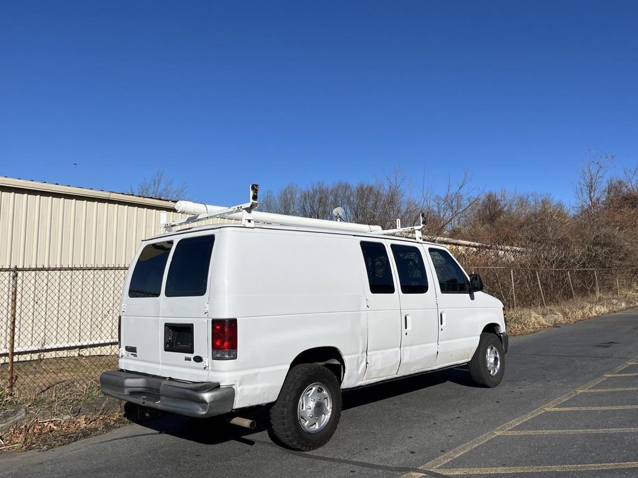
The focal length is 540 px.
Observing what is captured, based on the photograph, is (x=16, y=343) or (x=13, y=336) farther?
(x=16, y=343)

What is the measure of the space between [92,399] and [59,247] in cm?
416

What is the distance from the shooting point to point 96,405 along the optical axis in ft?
20.5

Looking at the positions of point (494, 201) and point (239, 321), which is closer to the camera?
point (239, 321)

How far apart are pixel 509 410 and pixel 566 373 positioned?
2.71 metres

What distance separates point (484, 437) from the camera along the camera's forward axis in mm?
5363

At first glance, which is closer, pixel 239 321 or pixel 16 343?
pixel 239 321

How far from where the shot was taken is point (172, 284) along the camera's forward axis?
521 centimetres

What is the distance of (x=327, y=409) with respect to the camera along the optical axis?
5221 millimetres

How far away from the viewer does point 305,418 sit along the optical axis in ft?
16.6

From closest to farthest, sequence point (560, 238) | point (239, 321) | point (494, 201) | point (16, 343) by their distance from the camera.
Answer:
point (239, 321)
point (16, 343)
point (560, 238)
point (494, 201)

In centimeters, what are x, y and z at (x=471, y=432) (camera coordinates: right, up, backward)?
(158, -200, -557)

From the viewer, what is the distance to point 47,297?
9.38m

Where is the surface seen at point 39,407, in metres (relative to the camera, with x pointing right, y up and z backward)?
(-3.08, -1.86, -5.94)

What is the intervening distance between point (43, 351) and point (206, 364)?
237 inches

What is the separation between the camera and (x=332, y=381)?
17.2ft

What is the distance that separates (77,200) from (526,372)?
8371 mm

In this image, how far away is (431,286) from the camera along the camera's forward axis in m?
6.75

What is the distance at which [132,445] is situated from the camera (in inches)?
213

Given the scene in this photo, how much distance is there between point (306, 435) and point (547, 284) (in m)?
16.2

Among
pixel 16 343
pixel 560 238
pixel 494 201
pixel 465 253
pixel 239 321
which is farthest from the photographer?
pixel 494 201

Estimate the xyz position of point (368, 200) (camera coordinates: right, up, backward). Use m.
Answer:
(2.51, 1.97, -27.67)

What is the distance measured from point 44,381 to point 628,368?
29.4 ft
